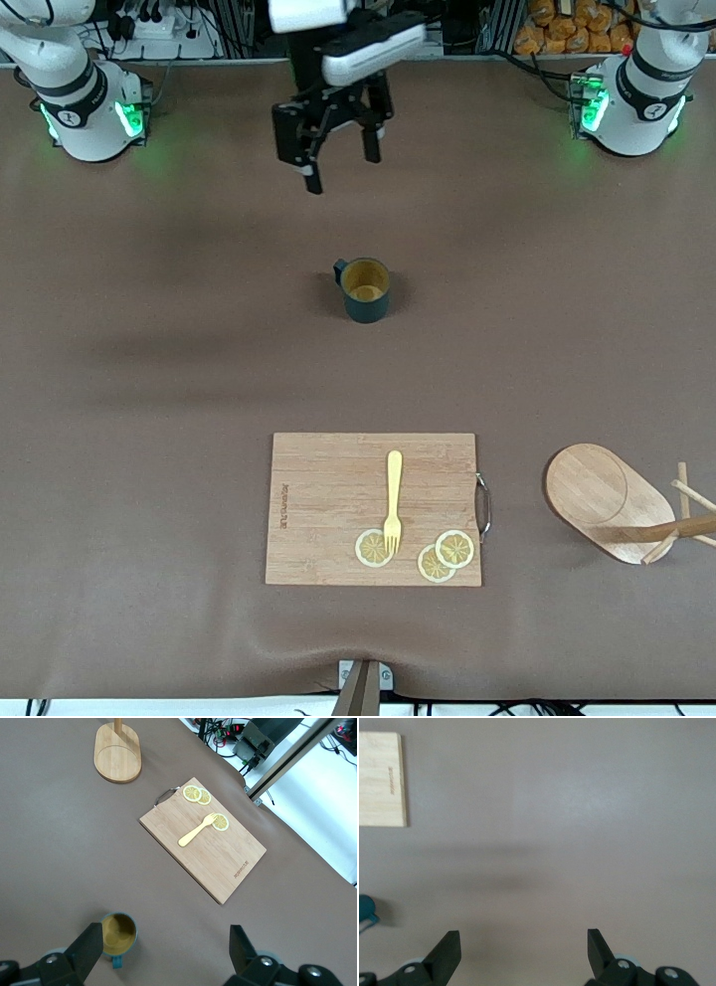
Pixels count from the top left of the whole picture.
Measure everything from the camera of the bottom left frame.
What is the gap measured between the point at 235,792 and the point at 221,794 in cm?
5.3

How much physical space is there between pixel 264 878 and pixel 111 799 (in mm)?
510

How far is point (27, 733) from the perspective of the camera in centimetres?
60.7

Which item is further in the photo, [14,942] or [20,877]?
[20,877]

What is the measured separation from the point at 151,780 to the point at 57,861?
0.352 metres

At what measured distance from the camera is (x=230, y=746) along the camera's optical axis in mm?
815

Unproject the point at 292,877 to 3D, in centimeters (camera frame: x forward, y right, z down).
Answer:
(69.2, 36.2, 7.4)

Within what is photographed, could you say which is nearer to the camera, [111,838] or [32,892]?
[32,892]

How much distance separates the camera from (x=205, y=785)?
706 millimetres

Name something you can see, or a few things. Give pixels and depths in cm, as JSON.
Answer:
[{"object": "board", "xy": [223, 857], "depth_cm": 63.1}, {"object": "cup", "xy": [118, 935], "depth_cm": 47.0}]

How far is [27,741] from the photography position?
1.969 feet

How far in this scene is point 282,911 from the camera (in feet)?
2.113

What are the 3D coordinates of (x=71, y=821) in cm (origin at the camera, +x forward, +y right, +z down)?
(56.4, -28.5, -8.6)

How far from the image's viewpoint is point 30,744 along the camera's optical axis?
0.600 meters

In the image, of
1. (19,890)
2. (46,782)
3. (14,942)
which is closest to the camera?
(14,942)

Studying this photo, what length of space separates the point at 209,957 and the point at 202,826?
0.355 meters

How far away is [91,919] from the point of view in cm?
50.7

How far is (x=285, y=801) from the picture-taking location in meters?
0.804
